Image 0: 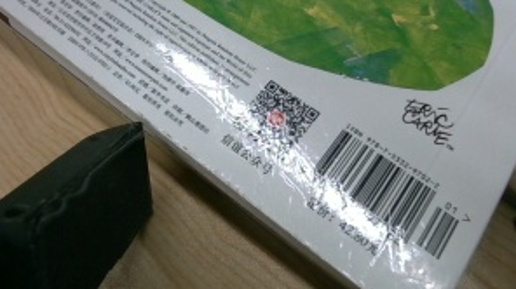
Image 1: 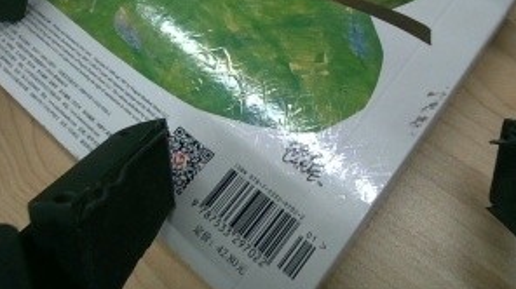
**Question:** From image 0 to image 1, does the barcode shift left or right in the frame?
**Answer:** left

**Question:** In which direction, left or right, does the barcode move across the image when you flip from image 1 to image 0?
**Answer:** right

